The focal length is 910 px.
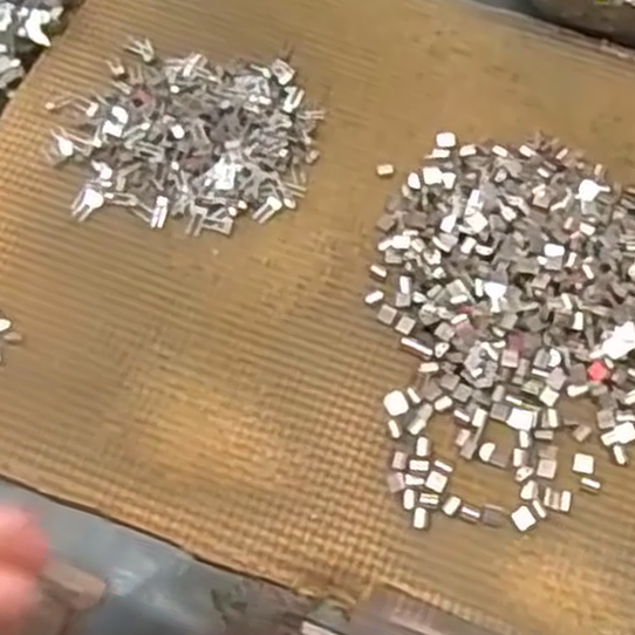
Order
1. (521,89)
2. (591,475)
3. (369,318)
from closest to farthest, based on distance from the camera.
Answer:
(591,475), (369,318), (521,89)

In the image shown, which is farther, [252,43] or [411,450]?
[252,43]

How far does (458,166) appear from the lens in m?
0.369

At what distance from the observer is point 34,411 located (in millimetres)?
352

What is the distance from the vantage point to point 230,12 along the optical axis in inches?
16.36

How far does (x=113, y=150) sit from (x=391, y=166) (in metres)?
0.116

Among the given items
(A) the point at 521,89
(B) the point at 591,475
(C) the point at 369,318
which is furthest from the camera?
(A) the point at 521,89

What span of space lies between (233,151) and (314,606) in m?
0.181

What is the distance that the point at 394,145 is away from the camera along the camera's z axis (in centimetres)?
38.0

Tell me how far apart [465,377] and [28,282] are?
0.571 feet

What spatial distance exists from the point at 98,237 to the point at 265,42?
114mm

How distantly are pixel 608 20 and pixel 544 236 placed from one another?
11.3 centimetres

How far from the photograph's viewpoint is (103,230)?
14.94 inches

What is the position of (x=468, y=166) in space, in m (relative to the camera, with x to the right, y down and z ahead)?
(0.063, -0.063, 0.368)

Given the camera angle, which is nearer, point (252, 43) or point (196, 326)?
point (196, 326)

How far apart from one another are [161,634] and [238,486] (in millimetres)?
53

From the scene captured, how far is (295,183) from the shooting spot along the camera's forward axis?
1.240 ft

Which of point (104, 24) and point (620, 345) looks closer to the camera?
point (620, 345)

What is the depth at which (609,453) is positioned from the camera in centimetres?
32.4

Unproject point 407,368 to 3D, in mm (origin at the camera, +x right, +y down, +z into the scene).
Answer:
(34, 19, 343)

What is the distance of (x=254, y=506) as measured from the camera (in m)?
0.331

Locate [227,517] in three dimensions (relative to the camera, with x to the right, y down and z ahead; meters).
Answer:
(-0.030, 0.070, 0.331)

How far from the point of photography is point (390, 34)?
0.404 metres
